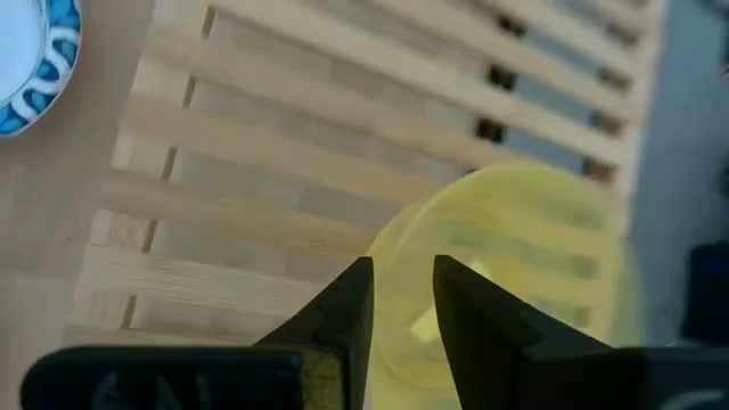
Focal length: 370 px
<question>What left-right shift would put the TCP in line with the blue-patterned dish at [39, 22]? A rough figure will do.</question>
<answer>left 23 cm</answer>
<question>Quick check: fingertips to the blue-patterned dish at [39, 22], along the approach axis, how far? A rough figure will do.</question>
<answer>approximately 18 cm</answer>
